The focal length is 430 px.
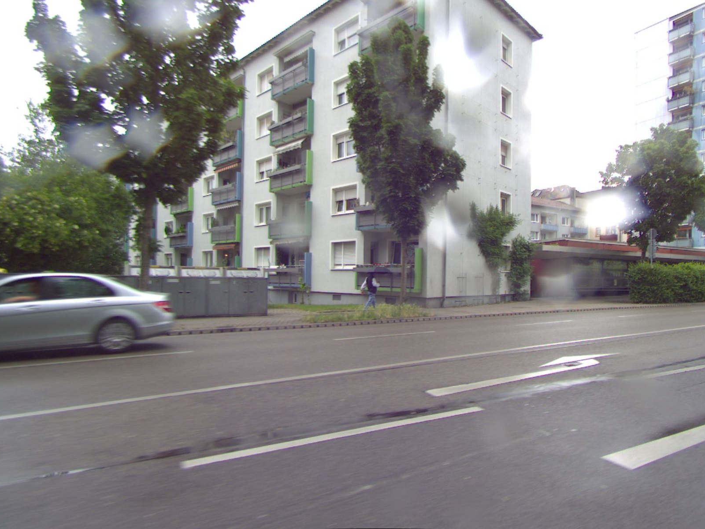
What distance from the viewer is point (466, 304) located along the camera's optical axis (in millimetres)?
18717

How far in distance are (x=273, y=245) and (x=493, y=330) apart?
18948mm

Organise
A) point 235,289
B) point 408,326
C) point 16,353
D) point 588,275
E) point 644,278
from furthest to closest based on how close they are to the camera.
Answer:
point 588,275
point 644,278
point 235,289
point 408,326
point 16,353

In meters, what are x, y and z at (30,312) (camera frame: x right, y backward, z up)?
(-5.21, -7.39, -0.76)

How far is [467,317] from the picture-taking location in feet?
46.5

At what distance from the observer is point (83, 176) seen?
21.9 meters

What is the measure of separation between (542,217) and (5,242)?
69925mm

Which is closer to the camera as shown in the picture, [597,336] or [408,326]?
[597,336]

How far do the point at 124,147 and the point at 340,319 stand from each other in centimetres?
714

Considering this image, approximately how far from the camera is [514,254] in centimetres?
2368

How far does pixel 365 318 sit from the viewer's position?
1371 centimetres

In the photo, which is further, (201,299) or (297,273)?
(297,273)

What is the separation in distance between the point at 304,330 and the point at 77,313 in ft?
15.1

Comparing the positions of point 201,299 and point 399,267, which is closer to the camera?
point 201,299

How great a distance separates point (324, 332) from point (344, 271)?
1198 cm

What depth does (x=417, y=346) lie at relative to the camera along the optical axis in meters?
8.23

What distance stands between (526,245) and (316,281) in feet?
39.2

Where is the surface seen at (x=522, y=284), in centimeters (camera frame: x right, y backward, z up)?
(1000, -2493, -111)

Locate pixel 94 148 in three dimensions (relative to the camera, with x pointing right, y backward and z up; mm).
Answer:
(-6213, -10929, 2696)

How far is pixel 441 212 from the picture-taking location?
19.4 metres

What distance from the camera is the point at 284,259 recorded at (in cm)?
2785

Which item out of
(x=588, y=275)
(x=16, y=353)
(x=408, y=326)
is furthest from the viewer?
(x=588, y=275)

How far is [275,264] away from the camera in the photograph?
25811 millimetres
